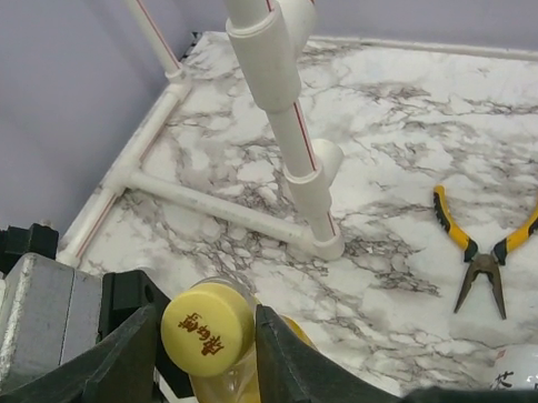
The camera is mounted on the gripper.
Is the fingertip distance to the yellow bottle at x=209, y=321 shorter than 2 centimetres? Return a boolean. true
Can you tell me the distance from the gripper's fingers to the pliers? roughly 40 centimetres
